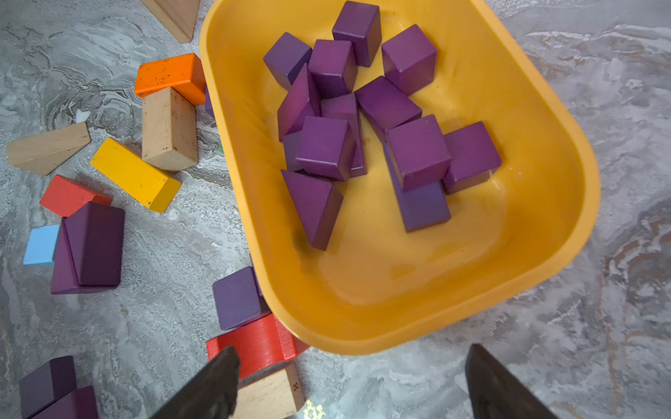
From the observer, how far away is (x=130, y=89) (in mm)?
294

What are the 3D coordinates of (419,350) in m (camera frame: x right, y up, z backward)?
(0.054, -0.084, -0.165)

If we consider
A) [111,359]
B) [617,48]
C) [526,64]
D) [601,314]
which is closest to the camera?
[526,64]

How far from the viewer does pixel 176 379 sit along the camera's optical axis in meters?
0.20

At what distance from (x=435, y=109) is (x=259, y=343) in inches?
7.92

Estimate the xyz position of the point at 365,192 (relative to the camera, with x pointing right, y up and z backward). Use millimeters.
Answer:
(23, 12, -195)

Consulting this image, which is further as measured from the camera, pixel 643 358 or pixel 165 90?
pixel 165 90

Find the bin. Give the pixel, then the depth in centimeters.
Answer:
(398, 274), 17.5 centimeters

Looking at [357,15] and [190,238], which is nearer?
[357,15]

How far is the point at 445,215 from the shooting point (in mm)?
163

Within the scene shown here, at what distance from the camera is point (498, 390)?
0.07 m

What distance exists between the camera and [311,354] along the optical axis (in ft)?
0.59

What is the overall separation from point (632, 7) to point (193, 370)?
410 mm

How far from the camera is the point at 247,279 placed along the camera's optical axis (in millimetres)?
173

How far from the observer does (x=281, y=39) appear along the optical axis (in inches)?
8.39

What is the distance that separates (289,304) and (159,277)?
15.6 cm

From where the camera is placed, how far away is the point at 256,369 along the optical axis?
0.574ft

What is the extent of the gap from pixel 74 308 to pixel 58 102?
0.23 meters
